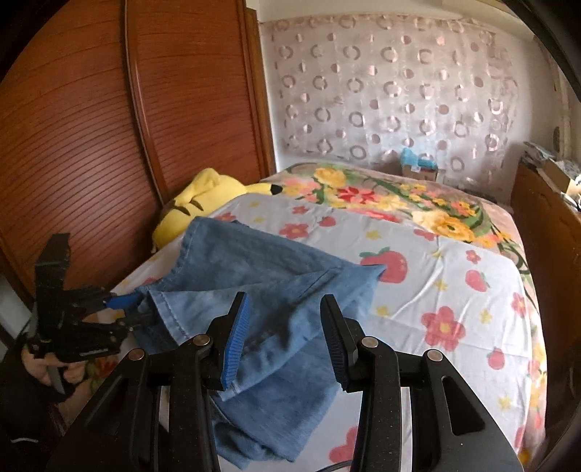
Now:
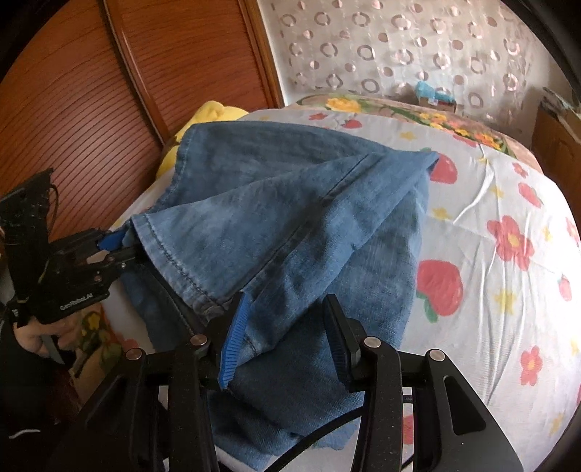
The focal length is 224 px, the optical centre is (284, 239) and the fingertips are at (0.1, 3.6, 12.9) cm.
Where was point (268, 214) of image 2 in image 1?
[254, 312]
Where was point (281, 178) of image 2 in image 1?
[265, 286]
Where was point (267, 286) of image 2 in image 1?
[249, 354]
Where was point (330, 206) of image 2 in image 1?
[293, 312]
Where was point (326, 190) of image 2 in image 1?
[293, 299]
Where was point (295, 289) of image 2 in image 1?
[267, 359]
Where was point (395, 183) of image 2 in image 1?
[342, 296]
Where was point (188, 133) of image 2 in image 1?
[193, 225]
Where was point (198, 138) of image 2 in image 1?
[201, 232]
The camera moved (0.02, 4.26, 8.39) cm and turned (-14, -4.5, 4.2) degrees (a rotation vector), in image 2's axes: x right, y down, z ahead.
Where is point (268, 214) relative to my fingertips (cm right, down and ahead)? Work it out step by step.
Match in image 1: (254, 312)
Lens distortion: too large to triangulate
Estimated depth ≈ 16.0 cm
Right of the camera = (x - centre x) · depth / focal length = (268 - 284) · 16.0 / 224 = -1.1 cm
Down from the camera = (y - centre y) · depth / focal length = (214 - 239) · 16.0 / 224 = -1.8 cm
From the fingertips = (right, down, depth) - fingertips = (-1.1, -1.8, 16.0) - (0.1, 3.6, 12.9) = (-1.2, -5.4, 3.1) cm
Between the fingers? no
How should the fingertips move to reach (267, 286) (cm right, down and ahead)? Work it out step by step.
Match in image 1: (249, 354)
Lens distortion: too large to triangulate
Estimated depth ≈ 12.4 cm
Right of the camera = (x - centre x) · depth / focal length = (267 - 284) · 12.4 / 224 = -0.9 cm
Down from the camera = (y - centre y) · depth / focal length = (286 - 239) · 12.4 / 224 = 2.6 cm
From the fingertips = (right, down, depth) - fingertips = (-0.9, 2.6, 12.4) - (0.1, 3.6, 12.9) = (-1.0, -1.0, -0.5) cm
Between the fingers? maybe
